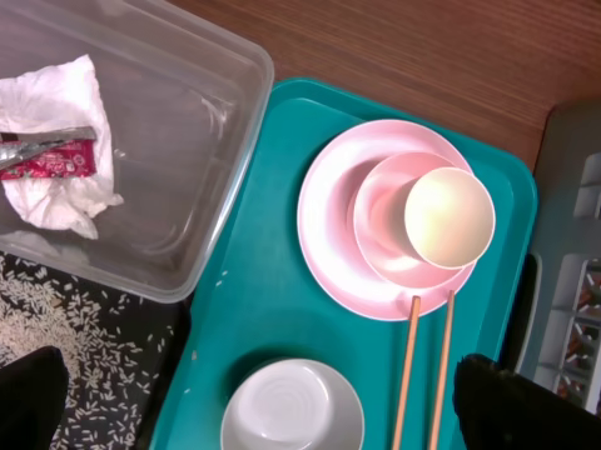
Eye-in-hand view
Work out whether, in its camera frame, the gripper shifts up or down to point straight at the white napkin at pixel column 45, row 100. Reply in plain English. To line up on the white napkin at pixel column 45, row 100, the camera view shows the gripper should go up.
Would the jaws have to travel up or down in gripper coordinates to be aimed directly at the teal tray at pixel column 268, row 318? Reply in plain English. In the tool frame, pointing straight at the teal tray at pixel column 268, row 318 requires the gripper to move down.
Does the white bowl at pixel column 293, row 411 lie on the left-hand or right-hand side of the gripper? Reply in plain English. Relative to my fingers, the white bowl at pixel column 293, row 411 is on my right.
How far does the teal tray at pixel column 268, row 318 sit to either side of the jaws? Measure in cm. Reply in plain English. The off-center distance of the teal tray at pixel column 268, row 318 from the gripper centerline is 0.5 centimeters to the right.
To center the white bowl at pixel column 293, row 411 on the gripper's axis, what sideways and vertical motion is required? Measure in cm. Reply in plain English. In the end effector's frame, pointing the fingers straight at the white bowl at pixel column 293, row 411 calls for a shift of 2.8 centimeters to the right and 24.6 centimeters down.
